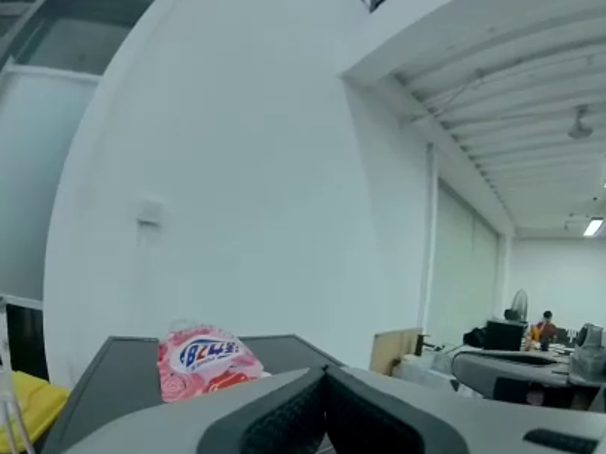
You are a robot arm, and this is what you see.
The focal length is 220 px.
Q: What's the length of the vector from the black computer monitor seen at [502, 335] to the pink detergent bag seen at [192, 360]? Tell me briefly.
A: Best guess: 266.4cm.
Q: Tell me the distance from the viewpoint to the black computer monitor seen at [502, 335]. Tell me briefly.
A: That's 186.0cm.
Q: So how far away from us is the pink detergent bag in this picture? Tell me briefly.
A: Around 39.8cm.
